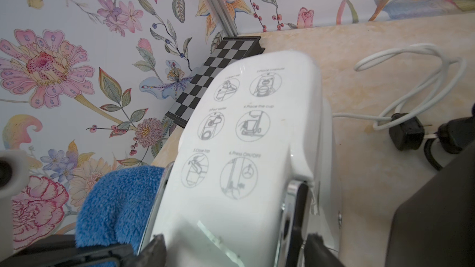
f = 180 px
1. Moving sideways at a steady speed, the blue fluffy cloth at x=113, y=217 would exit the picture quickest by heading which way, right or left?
left
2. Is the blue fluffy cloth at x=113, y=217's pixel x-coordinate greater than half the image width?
no
